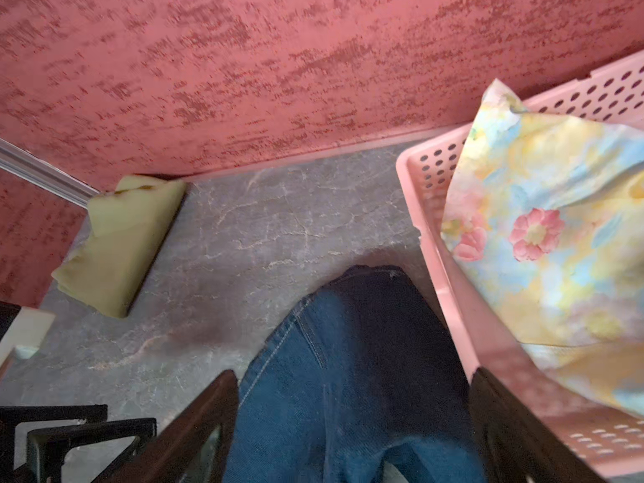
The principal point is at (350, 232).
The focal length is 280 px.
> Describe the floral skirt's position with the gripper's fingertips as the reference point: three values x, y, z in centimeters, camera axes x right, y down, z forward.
(19.1, -3.2, 13.5)
